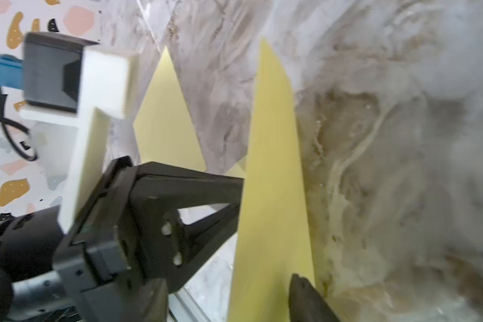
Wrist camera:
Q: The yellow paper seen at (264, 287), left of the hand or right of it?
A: right
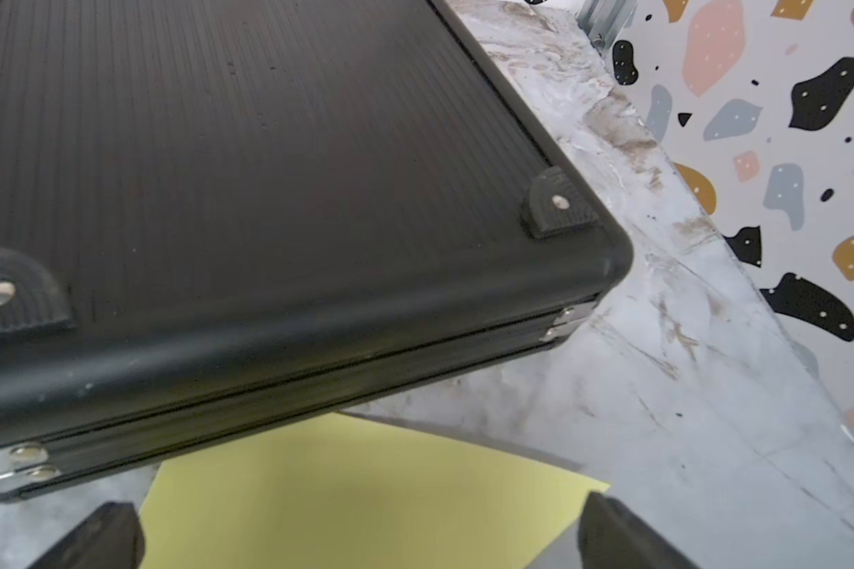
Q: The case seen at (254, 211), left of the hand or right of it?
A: left
